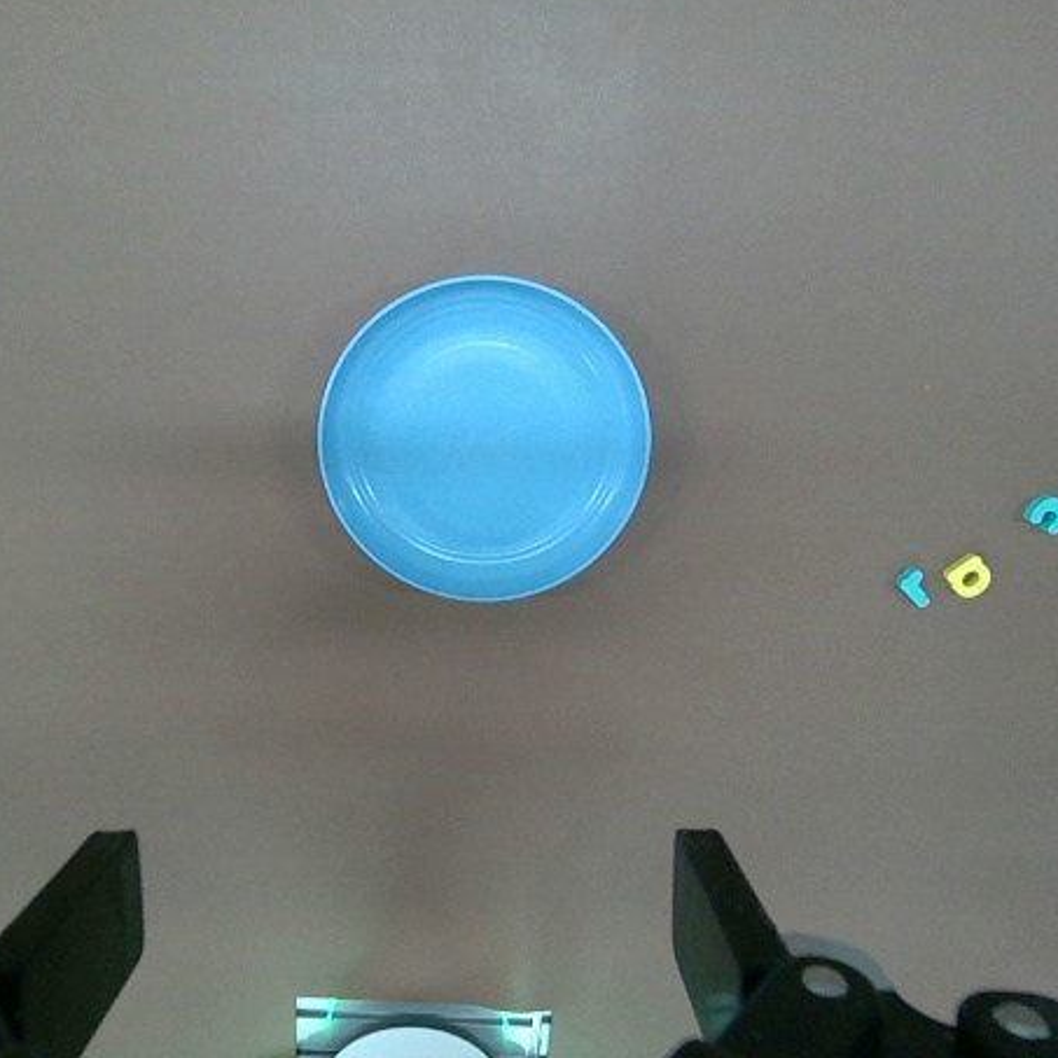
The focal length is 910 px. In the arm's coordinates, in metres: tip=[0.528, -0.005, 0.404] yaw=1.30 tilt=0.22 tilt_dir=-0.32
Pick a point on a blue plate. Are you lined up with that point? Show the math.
Blue plate: pixel (484, 414)
Spot straight below the gripper: (456, 406)
Gap right in the image: about 0.017 m
Gap up in the image: about -0.006 m
Image right, in the arm's axes = (cos(yaw), sin(yaw)) = (cos(1.30), sin(1.30)) = (0.267, 0.964)
Image up, in the arm's axes = (-sin(yaw), cos(yaw)) = (-0.964, 0.267)
Move = gap right * image right + gap up * image up = 0.017 * (0.267, 0.964) + (-0.006) * (-0.964, 0.267) = (0.010, 0.015) m
New position = tip + move = (0.528, -0.005) + (0.010, 0.015) = (0.538, 0.010) m
Length of the move = sqrt(0.010^2 + 0.015^2) = 0.018 m
Lined up (within 0.02 m)? 0.018 < 0.02, so yes
